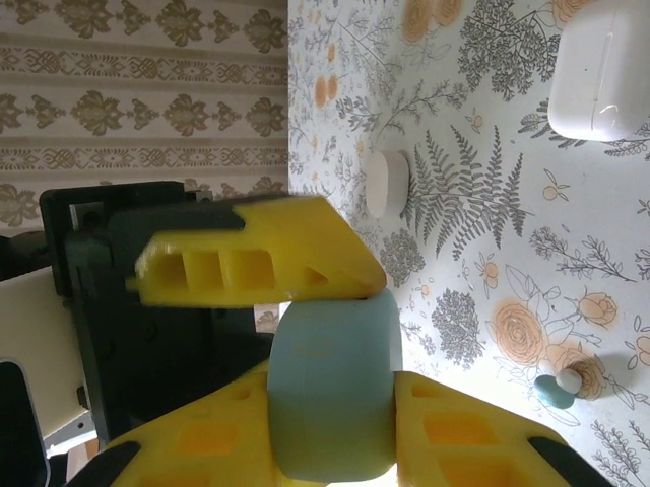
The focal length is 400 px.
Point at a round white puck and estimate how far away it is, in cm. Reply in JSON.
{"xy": [387, 167], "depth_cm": 33.7}
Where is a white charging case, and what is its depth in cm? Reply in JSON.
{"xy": [599, 101], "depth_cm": 16.9}
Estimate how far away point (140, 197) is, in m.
0.134
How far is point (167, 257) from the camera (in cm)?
10.4
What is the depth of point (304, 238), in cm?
9.6
